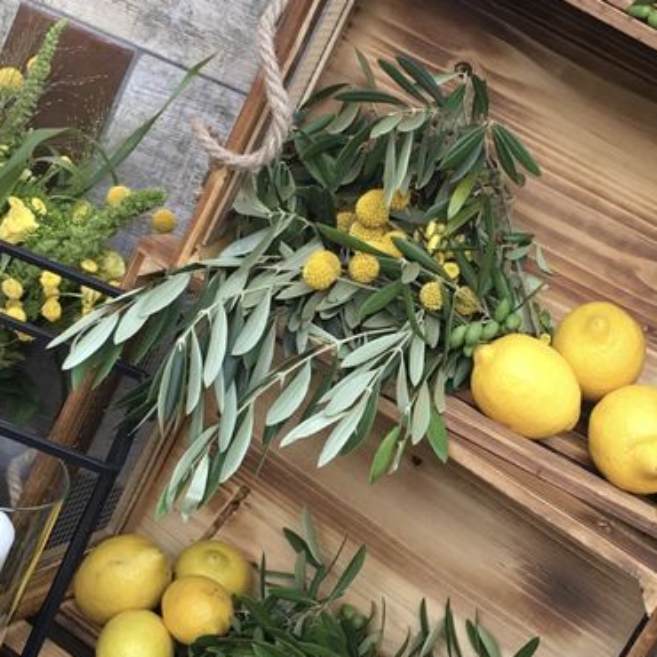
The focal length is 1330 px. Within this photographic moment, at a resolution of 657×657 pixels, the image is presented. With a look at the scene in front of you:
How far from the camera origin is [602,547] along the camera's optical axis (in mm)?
1178

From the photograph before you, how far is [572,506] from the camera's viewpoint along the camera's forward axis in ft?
3.96

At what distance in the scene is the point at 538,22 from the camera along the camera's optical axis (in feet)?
4.36

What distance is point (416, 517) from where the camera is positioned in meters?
1.42

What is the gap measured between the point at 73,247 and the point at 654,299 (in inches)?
24.3

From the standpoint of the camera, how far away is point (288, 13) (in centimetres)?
123

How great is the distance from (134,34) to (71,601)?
68 cm

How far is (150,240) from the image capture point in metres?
1.40

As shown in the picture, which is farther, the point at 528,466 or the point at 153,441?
the point at 153,441

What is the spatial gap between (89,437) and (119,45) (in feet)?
1.66

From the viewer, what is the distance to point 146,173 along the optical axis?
1.70 meters

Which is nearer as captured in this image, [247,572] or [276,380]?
[276,380]

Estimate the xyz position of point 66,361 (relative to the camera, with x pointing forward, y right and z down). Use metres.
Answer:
(1.23, -0.24, 0.03)

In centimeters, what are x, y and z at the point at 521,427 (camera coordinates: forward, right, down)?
(123, 18, 9)

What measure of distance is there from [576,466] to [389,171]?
327mm

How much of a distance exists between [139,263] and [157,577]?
348 mm

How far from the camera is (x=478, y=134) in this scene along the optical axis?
1233 mm

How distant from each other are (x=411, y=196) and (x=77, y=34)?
54cm

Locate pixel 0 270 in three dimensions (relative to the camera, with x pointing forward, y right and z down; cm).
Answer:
(138, -34, -6)

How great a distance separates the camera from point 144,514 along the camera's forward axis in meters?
1.54
